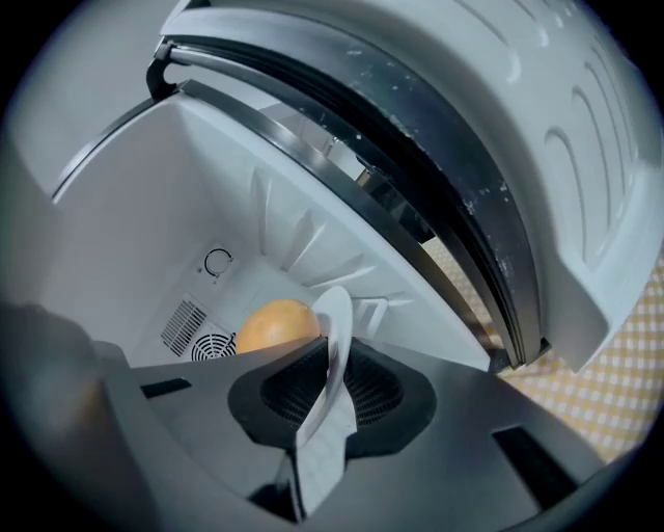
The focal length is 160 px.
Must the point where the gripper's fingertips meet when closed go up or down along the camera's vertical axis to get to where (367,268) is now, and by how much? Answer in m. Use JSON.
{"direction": "up", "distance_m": 0.049}

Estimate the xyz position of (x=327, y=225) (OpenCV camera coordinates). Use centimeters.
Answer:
(-0.4, -2.3, 9.7)

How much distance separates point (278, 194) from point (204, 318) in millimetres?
235

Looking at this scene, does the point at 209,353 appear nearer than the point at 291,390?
No

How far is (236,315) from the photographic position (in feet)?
0.715

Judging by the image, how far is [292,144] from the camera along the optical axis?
76 mm

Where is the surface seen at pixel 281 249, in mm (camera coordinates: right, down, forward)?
(-58, -14, 171)

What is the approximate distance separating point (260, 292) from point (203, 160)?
0.649 feet

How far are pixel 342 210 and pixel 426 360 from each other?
0.092 m

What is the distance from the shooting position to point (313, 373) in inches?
3.31

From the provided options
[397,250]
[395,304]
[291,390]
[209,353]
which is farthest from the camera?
[209,353]

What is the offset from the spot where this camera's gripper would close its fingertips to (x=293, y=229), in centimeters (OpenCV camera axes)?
(-2.5, -7.9, 1.4)

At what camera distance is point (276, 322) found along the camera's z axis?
0.117 m

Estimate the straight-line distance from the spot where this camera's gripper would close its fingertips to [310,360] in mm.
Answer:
25

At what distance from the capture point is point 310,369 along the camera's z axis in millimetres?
81

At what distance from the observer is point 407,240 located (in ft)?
0.311

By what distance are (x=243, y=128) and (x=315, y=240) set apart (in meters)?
0.089

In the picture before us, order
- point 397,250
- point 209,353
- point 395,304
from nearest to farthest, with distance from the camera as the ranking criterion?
point 397,250 → point 395,304 → point 209,353

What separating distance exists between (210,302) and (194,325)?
4.5 centimetres

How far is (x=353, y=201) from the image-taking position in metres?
0.084

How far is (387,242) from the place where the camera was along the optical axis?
0.295ft

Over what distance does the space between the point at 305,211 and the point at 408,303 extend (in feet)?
0.349

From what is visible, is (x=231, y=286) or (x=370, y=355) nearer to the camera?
(x=370, y=355)

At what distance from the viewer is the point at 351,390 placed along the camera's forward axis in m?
0.090

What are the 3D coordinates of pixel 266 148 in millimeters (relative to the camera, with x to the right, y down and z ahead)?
(-37, -64, 72)

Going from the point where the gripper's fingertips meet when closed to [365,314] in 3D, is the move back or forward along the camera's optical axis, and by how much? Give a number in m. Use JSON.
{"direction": "forward", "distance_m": 0.038}

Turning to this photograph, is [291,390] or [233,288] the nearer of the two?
[291,390]
